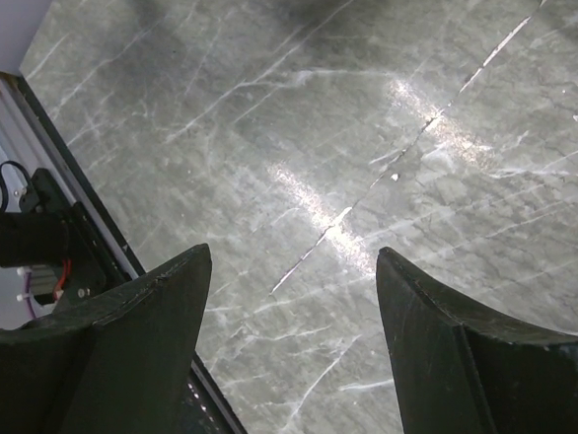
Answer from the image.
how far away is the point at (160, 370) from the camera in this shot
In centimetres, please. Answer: About 10.2 cm.
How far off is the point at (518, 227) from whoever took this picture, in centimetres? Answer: It's 25.1 cm away.
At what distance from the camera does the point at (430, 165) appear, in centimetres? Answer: Estimated at 28.0 cm.
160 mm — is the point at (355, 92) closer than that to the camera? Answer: No
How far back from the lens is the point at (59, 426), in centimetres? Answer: I'd estimate 6.7 cm.
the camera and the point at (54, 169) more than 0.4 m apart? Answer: Yes
